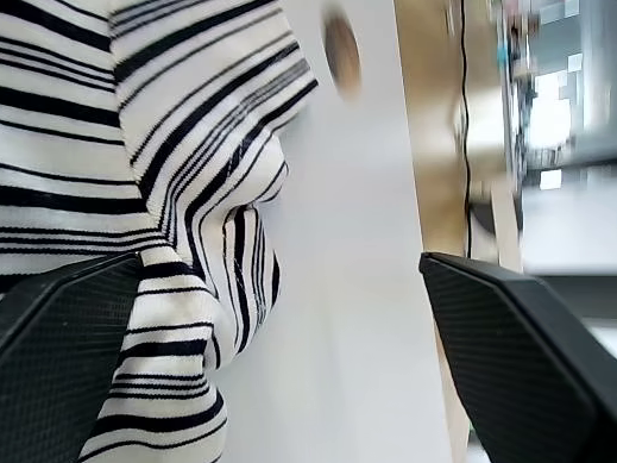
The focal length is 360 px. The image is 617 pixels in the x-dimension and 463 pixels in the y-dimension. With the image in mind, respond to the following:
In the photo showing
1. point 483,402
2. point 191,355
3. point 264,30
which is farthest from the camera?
point 264,30

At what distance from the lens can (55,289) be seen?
0.064 metres

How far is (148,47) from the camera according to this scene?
0.324 ft

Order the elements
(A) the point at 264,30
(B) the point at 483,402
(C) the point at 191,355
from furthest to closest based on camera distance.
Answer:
(A) the point at 264,30 → (C) the point at 191,355 → (B) the point at 483,402

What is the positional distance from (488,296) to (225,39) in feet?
0.353

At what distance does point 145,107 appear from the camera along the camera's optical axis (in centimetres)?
9.7

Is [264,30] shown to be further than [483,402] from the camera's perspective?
Yes

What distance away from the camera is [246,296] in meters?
0.123

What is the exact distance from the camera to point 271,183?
0.132m

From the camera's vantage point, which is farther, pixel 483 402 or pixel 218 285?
pixel 218 285

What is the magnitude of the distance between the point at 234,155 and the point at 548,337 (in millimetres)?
95

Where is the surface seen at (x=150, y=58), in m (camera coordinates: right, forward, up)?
(-0.044, 0.099, 0.048)

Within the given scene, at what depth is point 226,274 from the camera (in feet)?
0.381

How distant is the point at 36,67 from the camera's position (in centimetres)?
7.8

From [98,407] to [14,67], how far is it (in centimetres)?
7.6

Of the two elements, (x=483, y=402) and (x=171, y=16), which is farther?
(x=171, y=16)

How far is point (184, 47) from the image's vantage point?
4.19 inches

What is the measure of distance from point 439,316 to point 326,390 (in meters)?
0.096

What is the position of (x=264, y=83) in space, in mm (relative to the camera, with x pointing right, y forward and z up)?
(-16, 131, 53)

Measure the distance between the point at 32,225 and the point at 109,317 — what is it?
1.03 inches

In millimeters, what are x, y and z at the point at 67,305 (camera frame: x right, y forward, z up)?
(-46, 66, -14)

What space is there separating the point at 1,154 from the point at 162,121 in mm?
39

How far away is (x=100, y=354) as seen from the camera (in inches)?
2.99
